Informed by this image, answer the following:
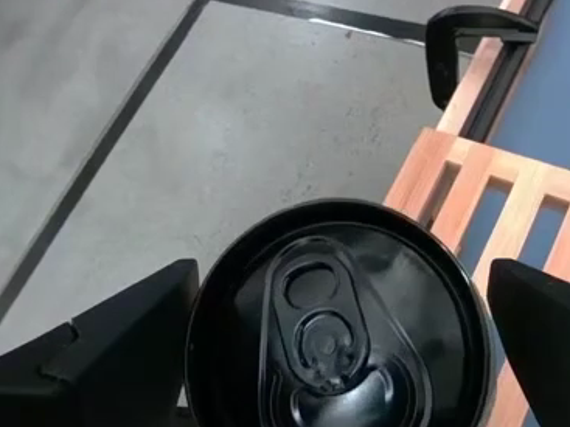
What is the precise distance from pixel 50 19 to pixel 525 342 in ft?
8.22

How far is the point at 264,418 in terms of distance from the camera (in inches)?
3.45

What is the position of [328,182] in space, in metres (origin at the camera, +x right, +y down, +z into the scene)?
(0.121, -0.086, 1.387)

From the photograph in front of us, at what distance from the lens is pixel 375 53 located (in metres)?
1.50

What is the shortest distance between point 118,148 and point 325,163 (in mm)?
751

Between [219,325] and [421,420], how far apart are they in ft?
0.13

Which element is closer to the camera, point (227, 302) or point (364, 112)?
point (227, 302)

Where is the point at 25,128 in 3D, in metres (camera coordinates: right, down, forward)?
(-1.000, -0.330, 1.946)

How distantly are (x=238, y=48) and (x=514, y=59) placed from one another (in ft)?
4.57

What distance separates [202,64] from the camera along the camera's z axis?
5.725ft

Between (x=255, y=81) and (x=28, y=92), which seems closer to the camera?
(x=255, y=81)

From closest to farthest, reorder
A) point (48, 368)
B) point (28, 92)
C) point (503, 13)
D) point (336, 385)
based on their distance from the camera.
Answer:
point (48, 368) < point (336, 385) < point (503, 13) < point (28, 92)

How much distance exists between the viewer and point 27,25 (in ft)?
7.30

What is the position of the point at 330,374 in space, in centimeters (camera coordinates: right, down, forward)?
(0.8, 2.8, 8.7)

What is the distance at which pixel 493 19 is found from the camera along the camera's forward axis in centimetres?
42.9

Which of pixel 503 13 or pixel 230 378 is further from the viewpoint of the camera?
pixel 503 13

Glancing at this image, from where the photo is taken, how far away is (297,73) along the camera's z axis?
1.57m

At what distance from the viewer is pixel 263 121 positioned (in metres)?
1.55

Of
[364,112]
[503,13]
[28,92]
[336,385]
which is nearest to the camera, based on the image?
[336,385]

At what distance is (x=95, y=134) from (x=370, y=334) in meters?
1.86

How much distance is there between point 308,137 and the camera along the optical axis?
4.816 feet

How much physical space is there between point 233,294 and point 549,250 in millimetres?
185

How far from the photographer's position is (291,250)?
9.7 cm
